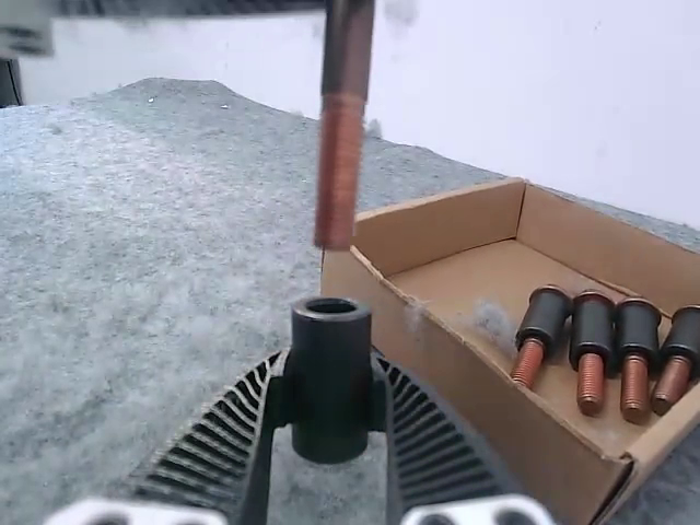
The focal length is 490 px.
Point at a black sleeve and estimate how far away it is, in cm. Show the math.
Pixel: (330, 373)
Edges: (330, 298), (330, 463)
Size in the image = 463 - 298 = 165 px
Real size: about 3.8 cm
Distance from the camera = focal length * real size / size in the image = 490 * 3.8 / 165 = 11.3 cm
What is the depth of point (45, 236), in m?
0.283
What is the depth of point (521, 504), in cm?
7.2
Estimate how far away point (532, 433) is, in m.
0.151
